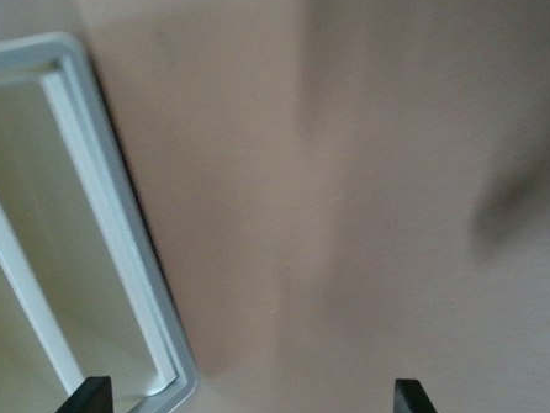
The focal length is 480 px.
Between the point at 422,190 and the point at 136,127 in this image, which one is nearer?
the point at 422,190

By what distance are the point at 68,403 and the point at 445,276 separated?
5.53 inches

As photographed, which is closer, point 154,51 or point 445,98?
point 445,98

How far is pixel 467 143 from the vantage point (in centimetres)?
16.1

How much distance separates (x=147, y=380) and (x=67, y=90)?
23.5cm

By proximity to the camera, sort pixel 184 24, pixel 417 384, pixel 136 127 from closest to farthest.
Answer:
pixel 417 384, pixel 184 24, pixel 136 127

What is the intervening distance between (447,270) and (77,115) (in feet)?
0.790

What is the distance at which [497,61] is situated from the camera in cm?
14.5

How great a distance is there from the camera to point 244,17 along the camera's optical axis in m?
0.207

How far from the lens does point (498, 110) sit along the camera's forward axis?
150mm

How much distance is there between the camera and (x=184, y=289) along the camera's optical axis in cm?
34.8

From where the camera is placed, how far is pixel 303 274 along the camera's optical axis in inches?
9.77

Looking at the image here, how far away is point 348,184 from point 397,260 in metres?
0.039

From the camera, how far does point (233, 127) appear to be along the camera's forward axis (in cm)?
23.9

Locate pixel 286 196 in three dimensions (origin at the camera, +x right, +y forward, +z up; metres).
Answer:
(0.006, 0.233, 0.005)

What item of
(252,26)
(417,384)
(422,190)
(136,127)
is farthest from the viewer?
(136,127)

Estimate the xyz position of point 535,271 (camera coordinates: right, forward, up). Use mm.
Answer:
(90, 162, -23)

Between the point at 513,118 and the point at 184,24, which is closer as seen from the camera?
the point at 513,118

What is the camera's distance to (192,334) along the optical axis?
0.370m

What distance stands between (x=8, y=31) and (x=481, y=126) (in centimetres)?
36.3

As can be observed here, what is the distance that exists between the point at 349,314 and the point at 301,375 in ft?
0.244

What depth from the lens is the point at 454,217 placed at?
175 mm

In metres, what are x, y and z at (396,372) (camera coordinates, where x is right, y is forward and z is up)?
(0.060, 0.230, -0.082)
